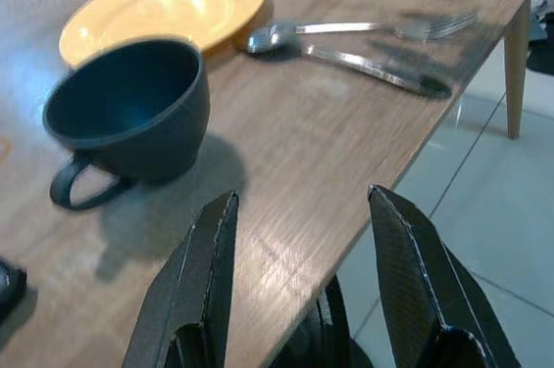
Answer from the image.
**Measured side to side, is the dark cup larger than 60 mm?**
yes

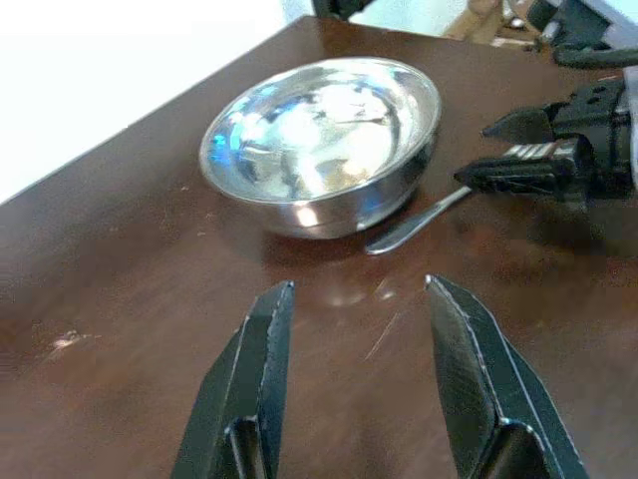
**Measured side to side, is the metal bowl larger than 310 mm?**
no

